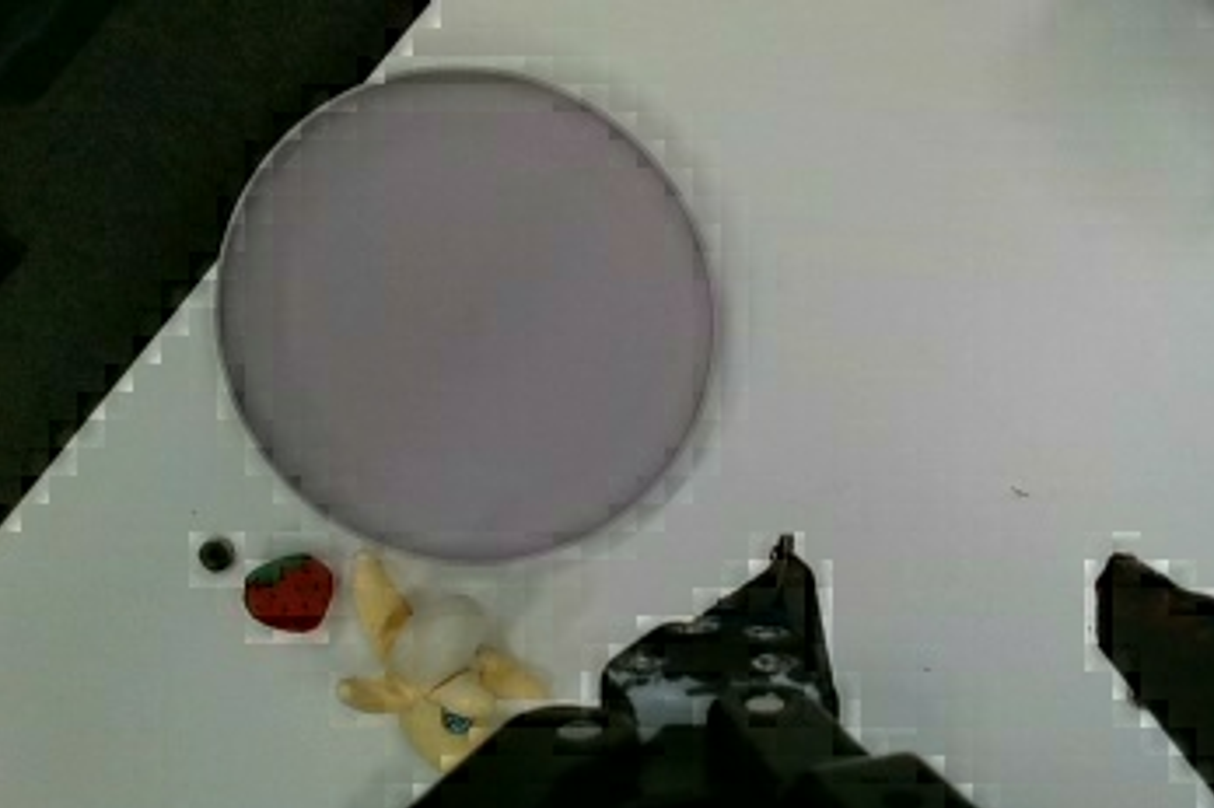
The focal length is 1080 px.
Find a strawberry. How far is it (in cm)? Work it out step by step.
Position in the image: (285, 589)
Edges: (243, 592), (334, 592)
Apparent size = 334 - 243 = 91 px
True size ≈ 3.9 cm
Depth = focal length * true size / apparent size = 1080 * 3.9 / 91 = 46.3 cm
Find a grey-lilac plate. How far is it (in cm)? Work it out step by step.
Position in the image: (467, 316)
Edges: (218, 314), (718, 314)
Apparent size = 718 - 218 = 500 px
True size ≈ 21.8 cm
Depth = focal length * true size / apparent size = 1080 * 21.8 / 500 = 47.1 cm
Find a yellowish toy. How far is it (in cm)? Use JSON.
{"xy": [432, 673], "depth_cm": 48.1}
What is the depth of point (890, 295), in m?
0.507
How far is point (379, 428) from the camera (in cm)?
47.8
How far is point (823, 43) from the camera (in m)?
0.501
